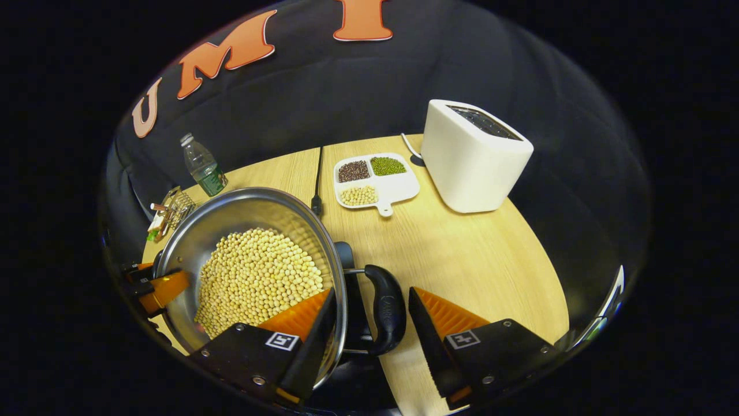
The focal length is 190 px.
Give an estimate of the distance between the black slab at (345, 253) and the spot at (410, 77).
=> roughly 55.7 cm
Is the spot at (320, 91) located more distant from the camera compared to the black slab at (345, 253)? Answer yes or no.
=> yes
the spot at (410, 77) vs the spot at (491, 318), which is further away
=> the spot at (410, 77)
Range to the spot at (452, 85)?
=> roughly 41.8 cm
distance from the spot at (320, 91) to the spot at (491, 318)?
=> roughly 68.9 cm
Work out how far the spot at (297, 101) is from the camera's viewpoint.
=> roughly 41.2 cm
